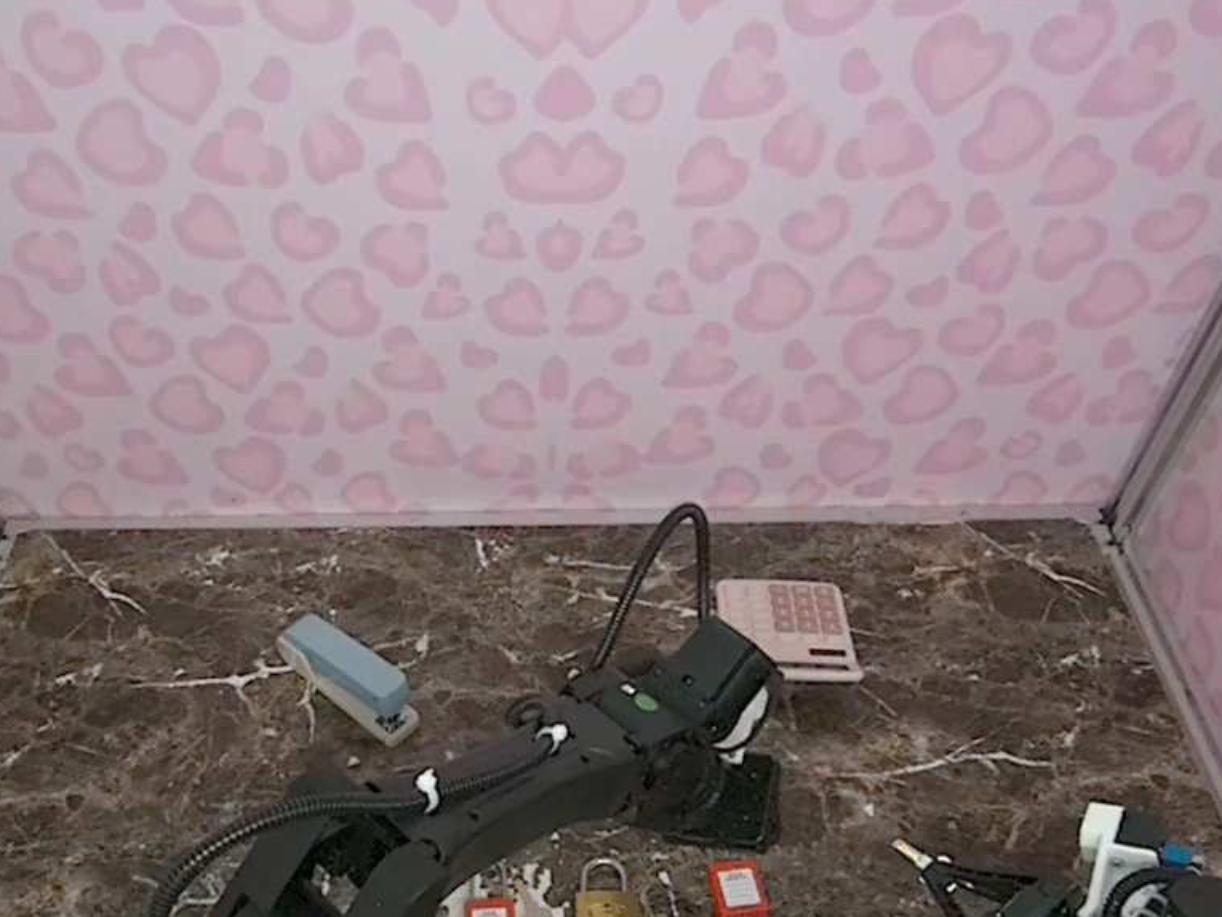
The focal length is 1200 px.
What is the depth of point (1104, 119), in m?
0.950
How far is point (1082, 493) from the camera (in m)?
1.255
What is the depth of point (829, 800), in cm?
102.2
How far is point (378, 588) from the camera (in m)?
1.177
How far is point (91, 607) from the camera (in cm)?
116.7
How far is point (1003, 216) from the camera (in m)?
1.020
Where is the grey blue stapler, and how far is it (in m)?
(362, 685), 1.033 m
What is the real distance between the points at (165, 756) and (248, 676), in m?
0.106
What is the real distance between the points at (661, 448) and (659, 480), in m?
0.039
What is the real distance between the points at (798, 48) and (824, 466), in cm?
43.2
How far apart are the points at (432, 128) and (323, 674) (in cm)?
46.7
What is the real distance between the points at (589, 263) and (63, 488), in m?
0.591
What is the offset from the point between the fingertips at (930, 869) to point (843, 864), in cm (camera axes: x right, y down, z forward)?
-0.8, 3.1, 17.2
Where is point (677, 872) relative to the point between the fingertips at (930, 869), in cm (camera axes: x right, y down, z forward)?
-14.6, 3.7, 16.5
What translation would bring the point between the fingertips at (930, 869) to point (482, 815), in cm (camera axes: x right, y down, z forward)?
-30.1, -6.9, -19.9
